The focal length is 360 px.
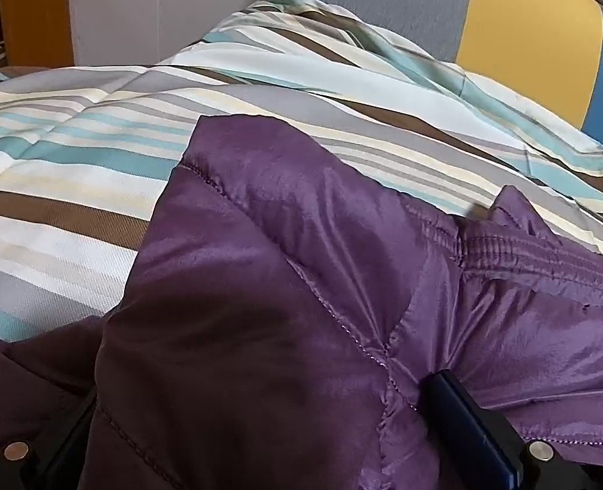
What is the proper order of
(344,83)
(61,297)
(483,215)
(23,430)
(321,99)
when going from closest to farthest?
(23,430) < (61,297) < (483,215) < (321,99) < (344,83)

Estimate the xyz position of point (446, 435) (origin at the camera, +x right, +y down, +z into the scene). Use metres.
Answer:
(0.041, 0.052, 0.085)

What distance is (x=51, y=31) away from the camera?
3.234 ft

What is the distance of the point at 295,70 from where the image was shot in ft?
1.245

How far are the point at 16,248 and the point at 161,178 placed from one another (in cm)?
8.9

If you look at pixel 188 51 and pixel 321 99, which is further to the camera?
pixel 188 51

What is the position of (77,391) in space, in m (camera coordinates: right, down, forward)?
(-0.077, 0.049, 0.100)

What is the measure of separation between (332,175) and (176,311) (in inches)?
2.18

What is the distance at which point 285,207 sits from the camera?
96 millimetres

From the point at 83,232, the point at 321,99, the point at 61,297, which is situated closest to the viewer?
the point at 61,297

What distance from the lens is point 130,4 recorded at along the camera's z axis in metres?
1.022

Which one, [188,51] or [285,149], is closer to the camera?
[285,149]

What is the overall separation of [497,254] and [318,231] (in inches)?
3.18

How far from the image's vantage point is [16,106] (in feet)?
0.772

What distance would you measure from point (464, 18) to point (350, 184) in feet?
2.712

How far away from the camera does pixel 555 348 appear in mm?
106

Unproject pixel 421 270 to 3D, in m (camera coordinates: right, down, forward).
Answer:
(0.038, 0.008, 0.111)

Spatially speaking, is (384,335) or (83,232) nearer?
(384,335)

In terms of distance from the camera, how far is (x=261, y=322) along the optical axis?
3.26 inches

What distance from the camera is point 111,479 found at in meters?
0.062

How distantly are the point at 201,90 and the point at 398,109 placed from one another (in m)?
0.211

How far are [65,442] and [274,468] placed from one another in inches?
2.01

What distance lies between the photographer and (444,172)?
0.253 meters
